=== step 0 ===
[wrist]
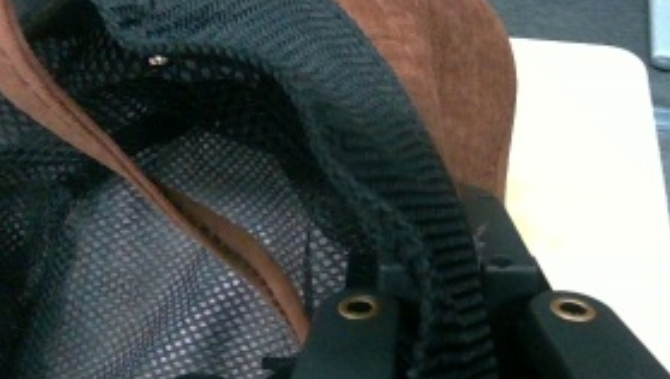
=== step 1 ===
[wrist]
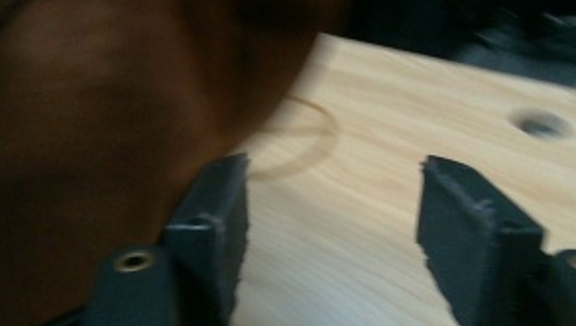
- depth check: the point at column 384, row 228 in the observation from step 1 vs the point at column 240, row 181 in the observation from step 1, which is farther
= point at column 384, row 228 in the observation from step 1
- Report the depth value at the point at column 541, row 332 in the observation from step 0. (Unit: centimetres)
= 6.7
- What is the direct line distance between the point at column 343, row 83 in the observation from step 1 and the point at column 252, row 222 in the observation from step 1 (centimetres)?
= 27.5
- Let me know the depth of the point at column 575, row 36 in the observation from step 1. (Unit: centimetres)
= 177.3
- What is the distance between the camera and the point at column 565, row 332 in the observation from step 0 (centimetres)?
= 6.6
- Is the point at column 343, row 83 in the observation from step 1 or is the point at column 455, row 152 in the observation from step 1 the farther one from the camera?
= point at column 343, row 83 in the observation from step 1
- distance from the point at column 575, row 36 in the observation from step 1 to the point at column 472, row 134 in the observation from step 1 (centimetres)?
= 173.3
